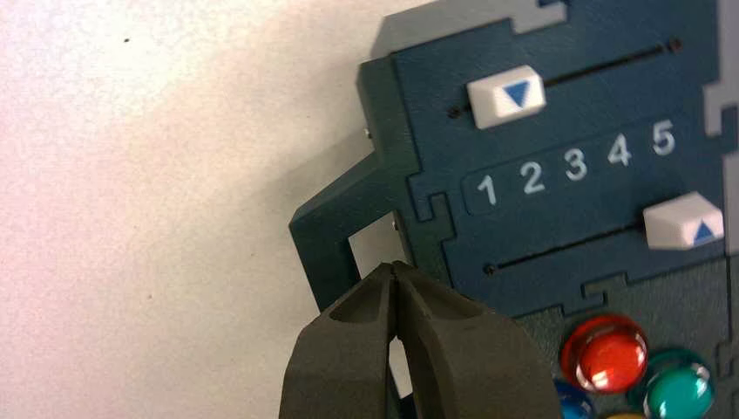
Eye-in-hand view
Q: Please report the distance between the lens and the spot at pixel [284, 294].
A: I'd say 0.224 m.
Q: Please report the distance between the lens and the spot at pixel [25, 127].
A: I'd say 0.191 m.
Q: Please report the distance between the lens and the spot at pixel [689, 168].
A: I'd say 0.125 m.
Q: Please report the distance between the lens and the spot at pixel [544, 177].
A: I'd say 0.123 m.
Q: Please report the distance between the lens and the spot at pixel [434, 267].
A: I'd say 0.130 m.
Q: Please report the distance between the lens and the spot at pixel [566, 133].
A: I'd say 0.120 m.
